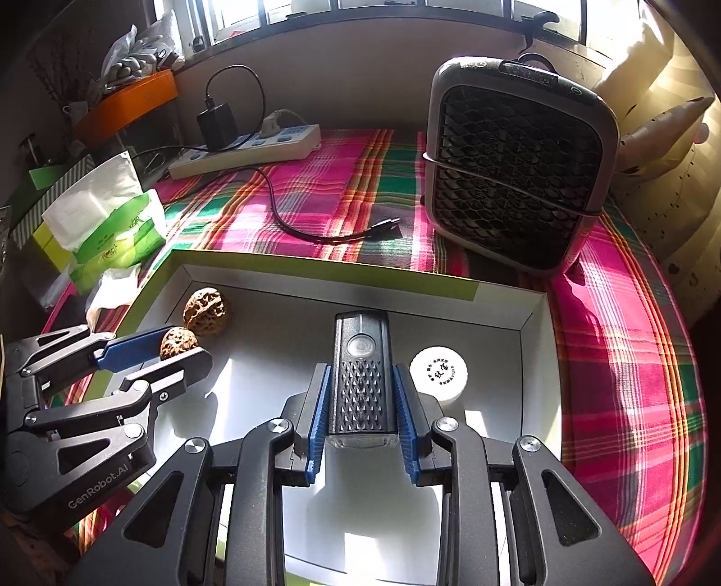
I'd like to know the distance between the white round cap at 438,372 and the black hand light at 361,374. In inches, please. 1.4 in
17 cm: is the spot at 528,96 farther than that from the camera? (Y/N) N
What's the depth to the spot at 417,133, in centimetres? 34.9 cm
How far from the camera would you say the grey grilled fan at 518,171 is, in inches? 4.7 in
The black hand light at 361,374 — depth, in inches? 4.4 in
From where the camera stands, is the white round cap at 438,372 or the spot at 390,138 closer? The white round cap at 438,372
